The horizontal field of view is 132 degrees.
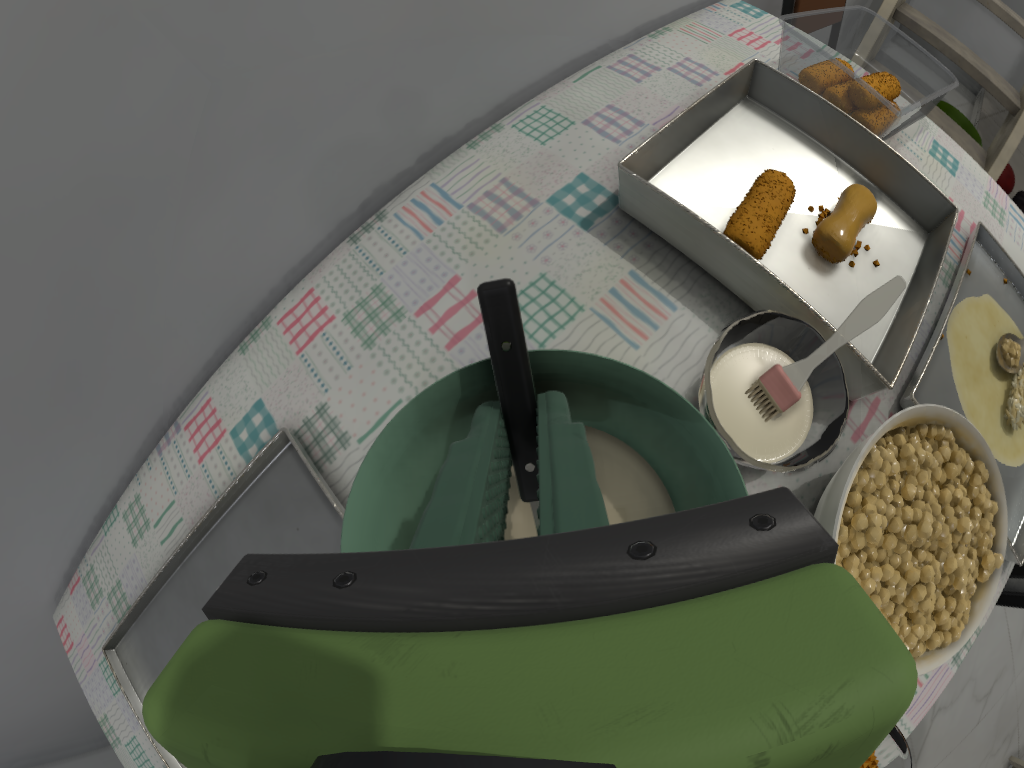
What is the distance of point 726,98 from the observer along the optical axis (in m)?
0.287

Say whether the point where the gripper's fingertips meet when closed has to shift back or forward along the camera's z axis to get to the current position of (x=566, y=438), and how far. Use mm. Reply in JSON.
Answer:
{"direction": "back", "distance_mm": 51}

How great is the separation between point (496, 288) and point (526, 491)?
0.270 feet

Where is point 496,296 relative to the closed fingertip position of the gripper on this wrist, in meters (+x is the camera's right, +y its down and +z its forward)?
(-0.011, -0.047, -0.029)

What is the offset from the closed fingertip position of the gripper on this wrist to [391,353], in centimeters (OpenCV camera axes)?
(-8.5, -3.6, 10.2)

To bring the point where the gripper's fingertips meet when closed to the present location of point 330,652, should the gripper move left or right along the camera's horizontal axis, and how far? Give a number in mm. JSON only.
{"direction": "left", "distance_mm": 31}

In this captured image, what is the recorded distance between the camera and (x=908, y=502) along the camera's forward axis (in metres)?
0.158

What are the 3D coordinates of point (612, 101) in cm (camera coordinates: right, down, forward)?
(8.7, -24.6, 32.7)

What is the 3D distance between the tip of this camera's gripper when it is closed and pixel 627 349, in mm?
109

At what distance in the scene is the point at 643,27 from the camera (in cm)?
36.5

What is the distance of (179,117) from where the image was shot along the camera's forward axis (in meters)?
0.170

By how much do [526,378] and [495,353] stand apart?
15 mm

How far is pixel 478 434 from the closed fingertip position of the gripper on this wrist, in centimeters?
3.9

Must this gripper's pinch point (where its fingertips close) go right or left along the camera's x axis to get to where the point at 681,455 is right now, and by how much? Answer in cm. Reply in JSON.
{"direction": "right", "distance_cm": 6.8}

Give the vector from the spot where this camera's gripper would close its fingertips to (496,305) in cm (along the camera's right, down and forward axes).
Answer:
(-1.1, -4.4, -2.8)

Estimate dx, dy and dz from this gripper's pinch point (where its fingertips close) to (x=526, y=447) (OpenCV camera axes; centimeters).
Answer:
(0.0, 0.9, -1.2)

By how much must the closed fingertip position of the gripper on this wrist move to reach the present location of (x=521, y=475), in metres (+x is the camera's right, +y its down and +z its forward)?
(-0.002, 0.021, -0.008)

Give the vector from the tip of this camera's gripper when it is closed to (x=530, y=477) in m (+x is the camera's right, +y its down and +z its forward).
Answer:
(0.002, 0.021, -0.008)

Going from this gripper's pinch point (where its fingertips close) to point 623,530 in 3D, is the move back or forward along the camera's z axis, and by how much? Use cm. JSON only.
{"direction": "back", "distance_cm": 11.5}
